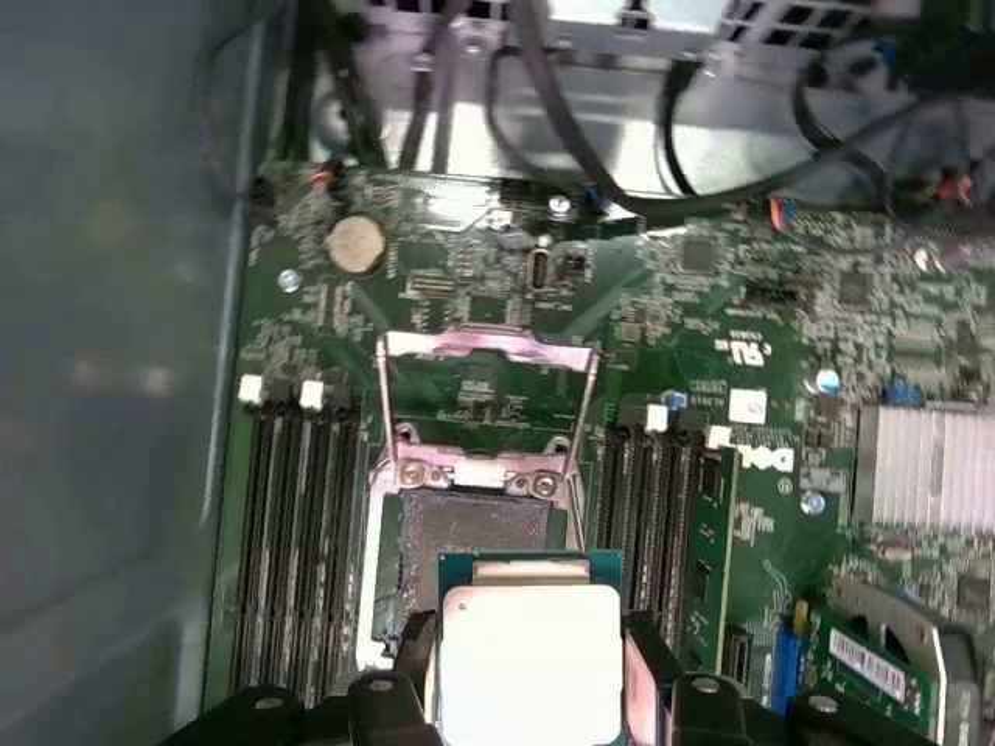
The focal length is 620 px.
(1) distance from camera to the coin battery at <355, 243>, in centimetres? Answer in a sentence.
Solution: The coin battery at <355, 243> is at a depth of 21.7 cm.
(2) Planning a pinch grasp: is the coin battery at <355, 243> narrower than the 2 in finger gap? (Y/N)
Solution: Y
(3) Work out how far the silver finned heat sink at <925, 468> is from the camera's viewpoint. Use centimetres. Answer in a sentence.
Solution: Seen from the camera, the silver finned heat sink at <925, 468> lies at a depth of 21.2 cm.
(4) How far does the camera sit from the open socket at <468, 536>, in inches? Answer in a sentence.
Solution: The depth of the open socket at <468, 536> is 8.6 in.
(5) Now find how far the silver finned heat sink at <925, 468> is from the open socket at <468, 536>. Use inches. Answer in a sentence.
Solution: The open socket at <468, 536> and the silver finned heat sink at <925, 468> sit about 6.3 in from each other.
